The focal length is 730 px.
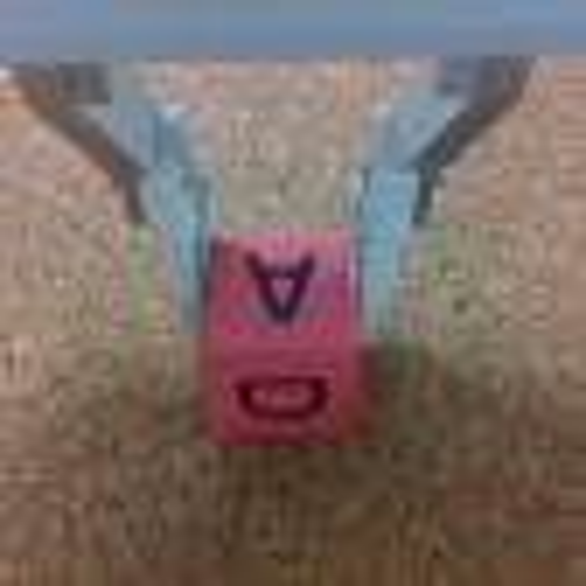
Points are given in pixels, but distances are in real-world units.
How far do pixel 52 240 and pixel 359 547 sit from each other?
0.131m

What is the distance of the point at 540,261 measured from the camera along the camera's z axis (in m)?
0.225

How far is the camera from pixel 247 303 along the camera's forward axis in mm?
169

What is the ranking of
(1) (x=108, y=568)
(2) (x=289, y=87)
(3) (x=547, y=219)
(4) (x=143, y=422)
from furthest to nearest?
(2) (x=289, y=87), (3) (x=547, y=219), (4) (x=143, y=422), (1) (x=108, y=568)

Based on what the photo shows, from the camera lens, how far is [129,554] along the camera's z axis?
16.7cm

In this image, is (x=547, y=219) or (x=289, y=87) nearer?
(x=547, y=219)

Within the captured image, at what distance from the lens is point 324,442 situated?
0.609 ft

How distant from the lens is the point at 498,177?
0.250 m

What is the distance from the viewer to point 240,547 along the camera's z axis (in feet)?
0.552

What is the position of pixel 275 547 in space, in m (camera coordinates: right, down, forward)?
(-0.006, 0.058, 0.169)

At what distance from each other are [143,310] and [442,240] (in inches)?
3.71

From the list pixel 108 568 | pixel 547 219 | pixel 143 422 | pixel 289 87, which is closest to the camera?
pixel 108 568

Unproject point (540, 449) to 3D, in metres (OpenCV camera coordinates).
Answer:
(0.060, 0.039, 0.185)

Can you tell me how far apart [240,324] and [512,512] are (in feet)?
0.256

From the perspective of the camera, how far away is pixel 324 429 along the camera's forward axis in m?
0.183

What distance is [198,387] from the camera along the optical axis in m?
0.195

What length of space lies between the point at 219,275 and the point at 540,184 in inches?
5.08

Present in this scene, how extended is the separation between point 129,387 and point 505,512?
100 millimetres

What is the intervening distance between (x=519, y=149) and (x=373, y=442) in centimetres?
13.0

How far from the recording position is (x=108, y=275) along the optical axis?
219 mm

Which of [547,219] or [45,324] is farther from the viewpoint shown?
[547,219]

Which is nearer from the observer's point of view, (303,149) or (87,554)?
(87,554)

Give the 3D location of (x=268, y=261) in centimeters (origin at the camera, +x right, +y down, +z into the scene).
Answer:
(-0.8, -0.8, 17.5)
